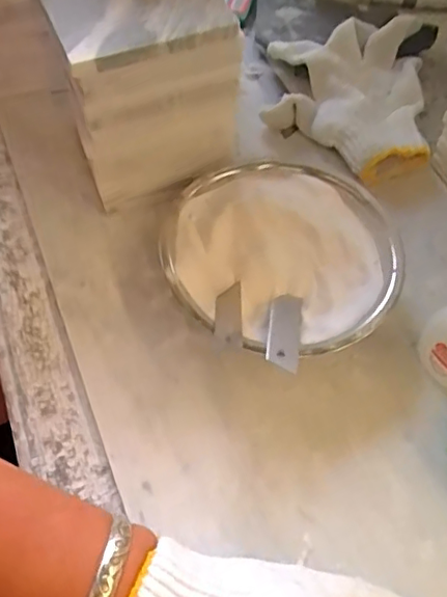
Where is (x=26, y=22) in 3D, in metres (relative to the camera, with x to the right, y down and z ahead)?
(-0.149, -0.209, 0.438)

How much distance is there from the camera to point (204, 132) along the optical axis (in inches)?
15.82

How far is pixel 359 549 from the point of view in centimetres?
33.3

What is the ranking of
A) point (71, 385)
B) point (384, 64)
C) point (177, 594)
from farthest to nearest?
point (384, 64) → point (71, 385) → point (177, 594)

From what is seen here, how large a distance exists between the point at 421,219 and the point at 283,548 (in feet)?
0.844

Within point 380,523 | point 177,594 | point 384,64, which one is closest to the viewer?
point 177,594

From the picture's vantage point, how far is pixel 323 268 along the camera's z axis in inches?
15.48

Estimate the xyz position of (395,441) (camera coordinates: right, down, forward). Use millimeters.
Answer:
(100, 84, 364)

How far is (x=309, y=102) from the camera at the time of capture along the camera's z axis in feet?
1.598

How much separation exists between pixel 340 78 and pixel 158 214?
0.669ft

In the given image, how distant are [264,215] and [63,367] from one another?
0.163 m

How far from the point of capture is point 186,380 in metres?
0.377

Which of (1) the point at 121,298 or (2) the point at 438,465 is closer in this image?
(2) the point at 438,465

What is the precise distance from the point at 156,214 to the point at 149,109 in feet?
0.270

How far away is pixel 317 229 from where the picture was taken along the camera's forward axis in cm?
39.8

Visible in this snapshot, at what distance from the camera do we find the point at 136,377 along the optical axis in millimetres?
374

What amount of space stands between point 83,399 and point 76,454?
34 millimetres

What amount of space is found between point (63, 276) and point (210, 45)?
0.180 m

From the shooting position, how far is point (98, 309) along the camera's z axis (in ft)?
1.299

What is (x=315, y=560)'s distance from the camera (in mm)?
330

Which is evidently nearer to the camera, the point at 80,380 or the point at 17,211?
the point at 80,380

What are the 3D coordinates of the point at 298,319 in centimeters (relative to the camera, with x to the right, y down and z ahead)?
(4.6, 1.3, 37.7)

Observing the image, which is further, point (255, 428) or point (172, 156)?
point (172, 156)
